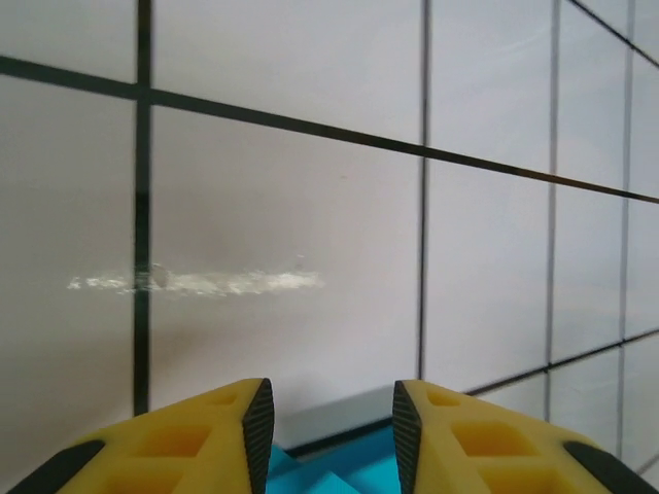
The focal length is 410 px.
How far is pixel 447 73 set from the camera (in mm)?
162

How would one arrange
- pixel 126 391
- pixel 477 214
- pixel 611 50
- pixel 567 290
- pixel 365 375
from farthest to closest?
pixel 611 50 > pixel 567 290 > pixel 477 214 > pixel 365 375 > pixel 126 391

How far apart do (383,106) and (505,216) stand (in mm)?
85

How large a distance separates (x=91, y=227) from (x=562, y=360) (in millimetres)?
236

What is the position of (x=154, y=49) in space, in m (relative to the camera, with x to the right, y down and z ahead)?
(-0.042, -0.049, 0.099)

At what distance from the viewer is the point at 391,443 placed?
0.14 m

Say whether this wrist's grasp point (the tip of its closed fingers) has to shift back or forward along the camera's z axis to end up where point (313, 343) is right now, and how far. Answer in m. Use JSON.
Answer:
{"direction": "forward", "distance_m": 0.034}

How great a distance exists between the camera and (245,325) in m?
0.12

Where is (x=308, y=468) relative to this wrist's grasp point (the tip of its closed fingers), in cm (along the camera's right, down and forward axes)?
(-0.7, 3.0, 2.4)

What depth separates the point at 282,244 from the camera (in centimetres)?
12.1

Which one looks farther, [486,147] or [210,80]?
[486,147]

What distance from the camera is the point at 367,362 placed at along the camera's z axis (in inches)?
5.56

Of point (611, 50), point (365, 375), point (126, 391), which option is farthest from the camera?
point (611, 50)

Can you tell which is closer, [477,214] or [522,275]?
[477,214]

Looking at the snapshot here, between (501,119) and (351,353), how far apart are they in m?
0.13

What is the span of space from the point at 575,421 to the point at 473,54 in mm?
210

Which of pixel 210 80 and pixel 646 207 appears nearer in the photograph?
pixel 210 80

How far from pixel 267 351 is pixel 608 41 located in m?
0.28

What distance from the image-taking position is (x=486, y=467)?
0.190 feet

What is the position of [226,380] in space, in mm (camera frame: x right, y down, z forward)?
(-28, 36, 112)

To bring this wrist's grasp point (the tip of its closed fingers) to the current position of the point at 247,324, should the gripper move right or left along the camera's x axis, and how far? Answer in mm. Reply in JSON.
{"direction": "left", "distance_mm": 24}

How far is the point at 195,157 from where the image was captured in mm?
105

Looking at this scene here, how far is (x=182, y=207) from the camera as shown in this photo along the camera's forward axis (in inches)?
4.09

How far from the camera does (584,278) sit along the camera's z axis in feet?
0.78

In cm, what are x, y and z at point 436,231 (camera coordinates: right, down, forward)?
(4.3, -0.7, 16.0)

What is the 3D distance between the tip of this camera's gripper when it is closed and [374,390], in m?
0.05

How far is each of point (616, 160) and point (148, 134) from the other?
283 mm
